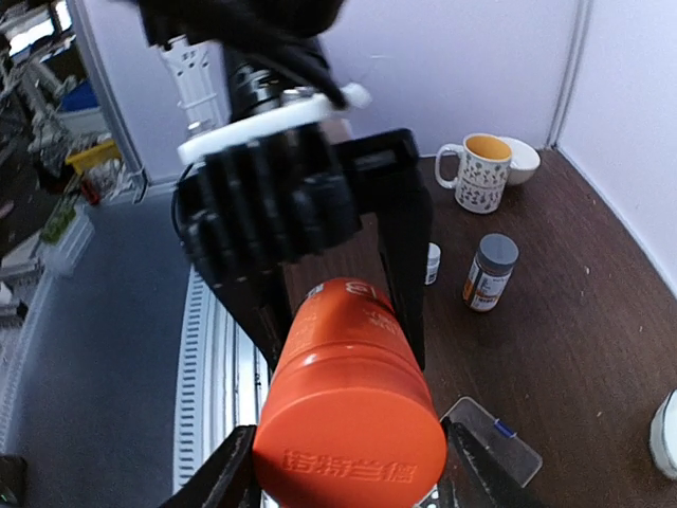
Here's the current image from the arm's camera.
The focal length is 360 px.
<question>I need the actual distance from point (159,104) to point (258,326), not the on-screen one.</question>
<answer>Point (258,326) lies at a distance from point (159,104) of about 655 mm.</answer>
<question>Tell me which of point (592,90) and point (258,326) is more distant from the lens.</question>
<answer>Of point (592,90) and point (258,326), the more remote from the camera is point (592,90).</answer>
<question>Does point (63,464) or point (234,174) sit farther from the camera?</question>
<answer>For point (63,464) versus point (234,174), the deeper object is point (63,464).</answer>
<question>Which sits closer to the camera, point (395,92) or point (414,331), in this frame?</question>
<answer>Between point (395,92) and point (414,331), the one that comes first in depth is point (414,331).</answer>
<question>What's the camera depth reading for point (159,104)?</question>
<answer>From the viewpoint of this photo, point (159,104) is 609 mm away.</answer>
